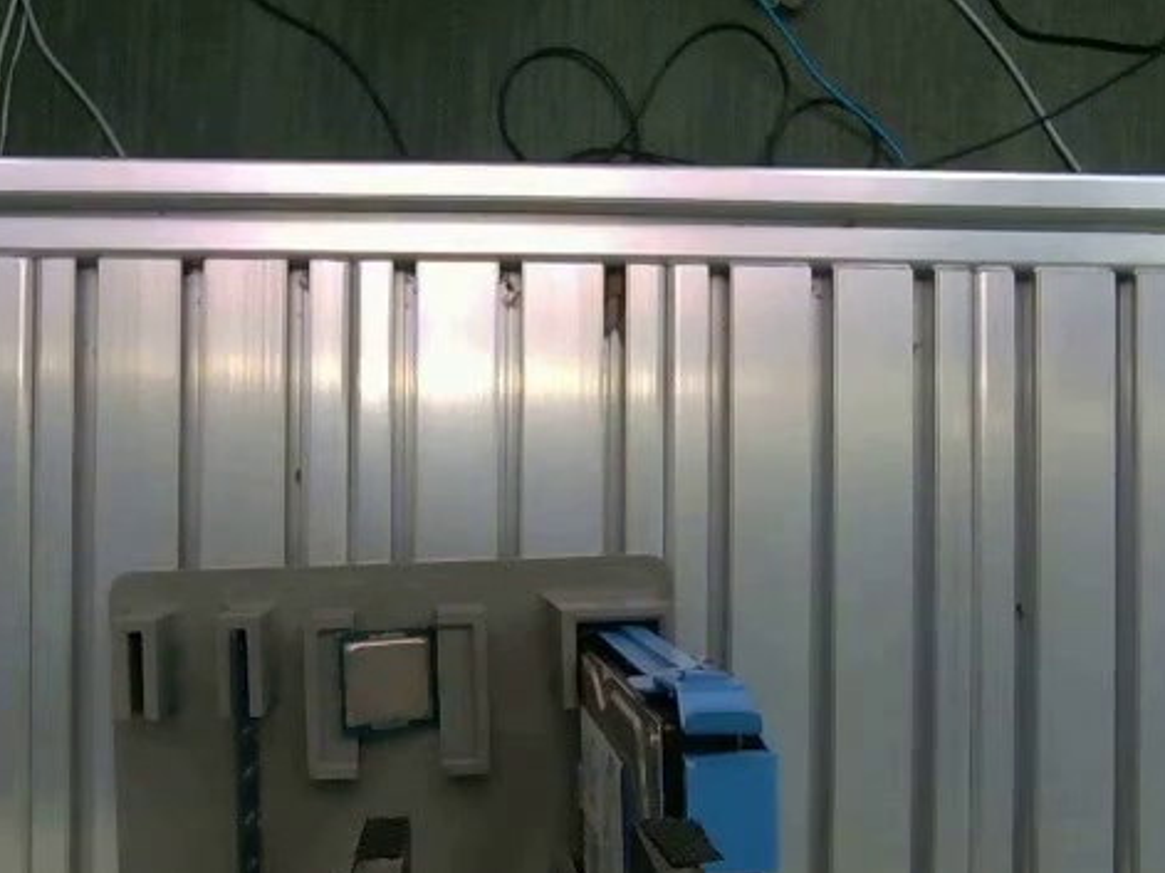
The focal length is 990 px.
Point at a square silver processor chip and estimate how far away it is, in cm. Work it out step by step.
Position in the image: (387, 668)
Endpoints: (385, 634), (390, 728)
Apparent size = √((390 − 385)² + (728 − 634)²) = 94 px
Actual size ≈ 3.4 cm
Distance from the camera = focal length × actual size ÷ apparent size = 990 × 3.4 ÷ 94 = 35.8 cm
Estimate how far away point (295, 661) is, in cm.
35.7
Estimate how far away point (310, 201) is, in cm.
37.2
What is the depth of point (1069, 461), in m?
0.378
